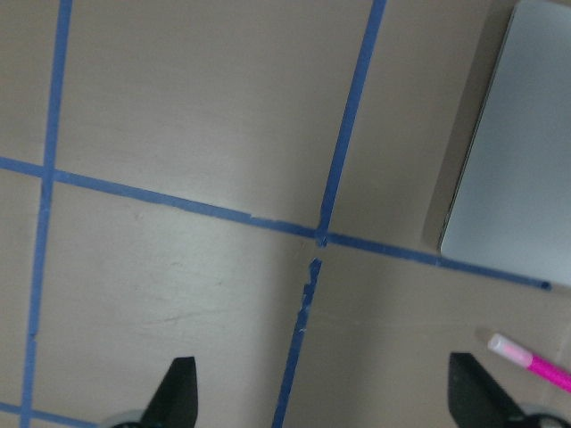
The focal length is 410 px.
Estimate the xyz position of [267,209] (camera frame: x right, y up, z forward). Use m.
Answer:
(-0.019, 0.005, 0.389)

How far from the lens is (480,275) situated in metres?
0.399

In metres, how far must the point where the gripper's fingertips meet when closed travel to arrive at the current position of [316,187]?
0.239

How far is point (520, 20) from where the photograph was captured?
13.48 inches

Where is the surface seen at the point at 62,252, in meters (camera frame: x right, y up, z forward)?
(-0.219, -0.036, 0.402)

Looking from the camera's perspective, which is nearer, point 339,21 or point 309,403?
point 339,21

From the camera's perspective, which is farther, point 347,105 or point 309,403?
point 309,403

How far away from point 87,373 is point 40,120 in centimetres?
25.7

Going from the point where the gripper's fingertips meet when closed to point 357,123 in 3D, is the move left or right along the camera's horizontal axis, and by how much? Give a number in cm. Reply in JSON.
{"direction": "right", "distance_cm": 5.0}

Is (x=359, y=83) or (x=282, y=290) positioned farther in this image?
(x=282, y=290)

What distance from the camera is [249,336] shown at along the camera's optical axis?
16.44 inches

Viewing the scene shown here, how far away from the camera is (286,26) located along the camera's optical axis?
1.159 feet

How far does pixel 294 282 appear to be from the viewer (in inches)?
15.90

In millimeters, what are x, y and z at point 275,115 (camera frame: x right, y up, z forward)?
(-11, 90, 370)

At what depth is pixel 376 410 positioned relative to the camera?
0.434 metres

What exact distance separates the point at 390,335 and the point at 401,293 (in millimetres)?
46

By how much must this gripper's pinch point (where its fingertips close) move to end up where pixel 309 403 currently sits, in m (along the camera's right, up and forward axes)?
(0.010, -0.139, 0.273)

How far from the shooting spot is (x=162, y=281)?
40.6 cm

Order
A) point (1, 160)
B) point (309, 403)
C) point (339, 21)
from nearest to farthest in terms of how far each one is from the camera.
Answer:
point (339, 21)
point (1, 160)
point (309, 403)

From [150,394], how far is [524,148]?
0.437 m

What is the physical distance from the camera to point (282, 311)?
41.1 cm

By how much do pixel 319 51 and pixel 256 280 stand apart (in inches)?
8.61

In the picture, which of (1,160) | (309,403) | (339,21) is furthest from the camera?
(309,403)

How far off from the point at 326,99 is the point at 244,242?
0.152 metres

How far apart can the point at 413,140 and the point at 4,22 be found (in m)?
0.373

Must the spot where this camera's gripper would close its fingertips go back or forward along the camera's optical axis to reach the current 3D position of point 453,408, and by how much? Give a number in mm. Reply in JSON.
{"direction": "back", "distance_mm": 19}

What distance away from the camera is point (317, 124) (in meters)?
0.371
